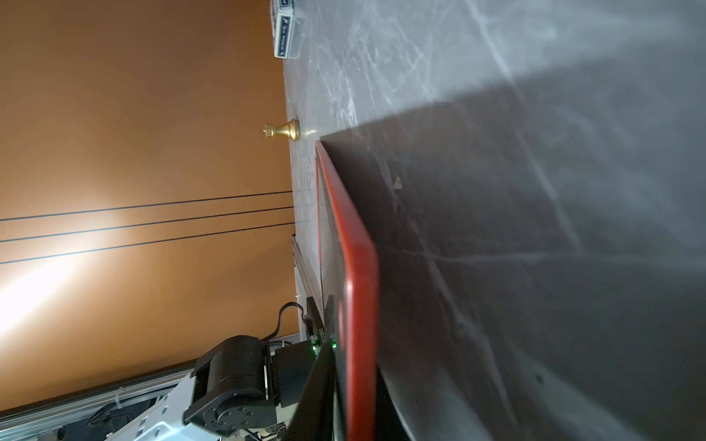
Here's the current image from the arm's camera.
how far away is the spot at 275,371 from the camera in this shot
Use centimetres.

31 centimetres

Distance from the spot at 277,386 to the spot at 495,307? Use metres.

0.30 metres

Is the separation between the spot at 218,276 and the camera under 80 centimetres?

Yes

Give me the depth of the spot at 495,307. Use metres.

0.07 metres

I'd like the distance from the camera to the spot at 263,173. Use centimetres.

55 centimetres

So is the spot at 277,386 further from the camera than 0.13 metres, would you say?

Yes

